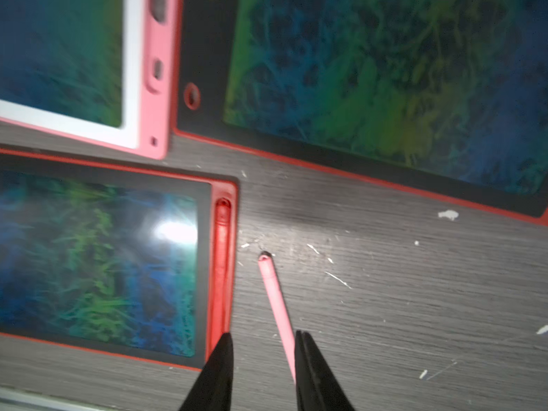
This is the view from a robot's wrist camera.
<question>If the gripper moves 13 cm in the direction it points, is it still short of the red tablet at (92, 253), or not? (Y/N)</question>
<answer>N</answer>
<question>If the gripper were to line up with the red tablet at (92, 253), would it shift left or right?</question>
<answer>Left</answer>
<question>my fingertips and the pink stylus, less than 10 cm apart? (Y/N)</question>
<answer>Y</answer>
